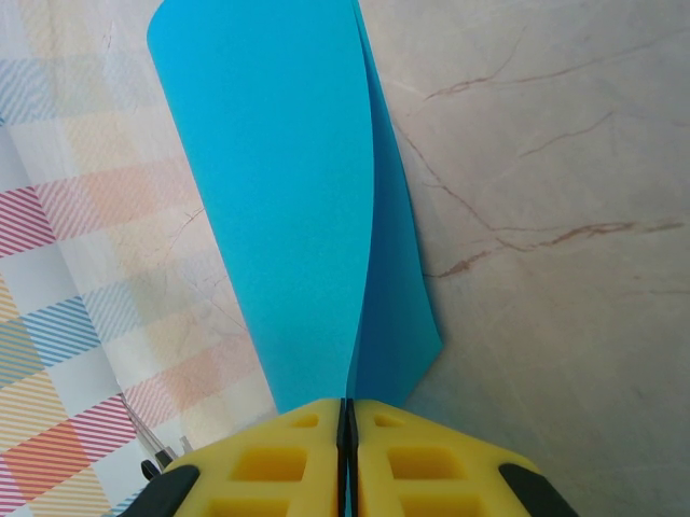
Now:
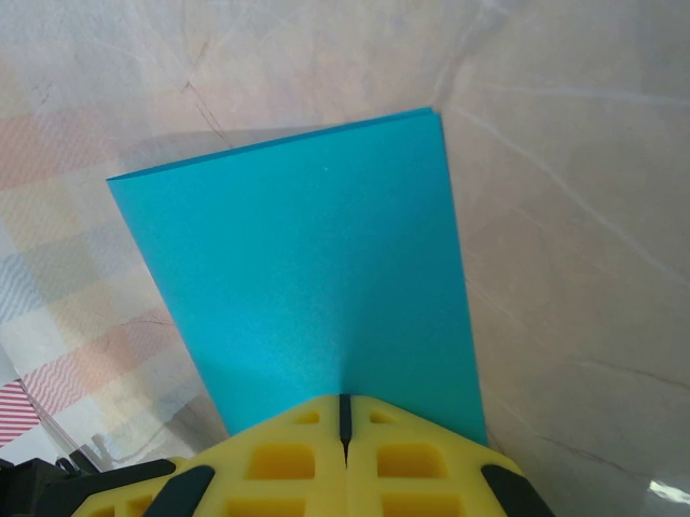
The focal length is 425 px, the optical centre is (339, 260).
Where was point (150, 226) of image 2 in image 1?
[172, 106]
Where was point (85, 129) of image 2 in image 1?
[132, 49]
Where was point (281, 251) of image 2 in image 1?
[244, 50]
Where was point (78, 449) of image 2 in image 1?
[163, 450]
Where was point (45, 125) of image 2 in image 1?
[111, 69]
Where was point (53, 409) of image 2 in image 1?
[143, 409]
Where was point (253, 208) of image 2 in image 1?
[223, 21]
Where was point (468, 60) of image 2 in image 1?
out of view
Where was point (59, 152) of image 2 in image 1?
[121, 88]
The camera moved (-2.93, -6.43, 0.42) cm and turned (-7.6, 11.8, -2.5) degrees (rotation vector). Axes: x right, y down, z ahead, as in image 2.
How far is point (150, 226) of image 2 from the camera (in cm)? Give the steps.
Same point in image 1: (172, 106)
Lens distortion: small
Without the rotation = (172, 106) rotated by (7.6, -11.8, 2.5) degrees = (54, 5)
Disparity in y = 5 - 226 = -221 px
Pixels from centre = 5 - 260 = -255 px
Depth = (focal length * move down - pixels from centre * move ahead) / disparity = (425 * (-6.43) - (-255) * 0.42) / (-221) = (-2732.75 - (-107.1)) / (-221) = -2625.65 / (-221) = 11.9 cm
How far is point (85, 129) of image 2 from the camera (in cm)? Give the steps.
Same point in image 1: (132, 49)
Lens distortion: small
Without the rotation = (132, 49) rotated by (7.6, -11.8, 2.5) degrees = (-3, -78)
Disparity in y = -78 - 129 = -207 px
Pixels from centre = -78 - 260 = -338 px
Depth = (focal length * move down - pixels from centre * move ahead) / disparity = (425 * (-6.43) - (-338) * 0.42) / (-207) = (-2732.75 - (-141.96)) / (-207) = -2590.79 / (-207) = 12.5 cm
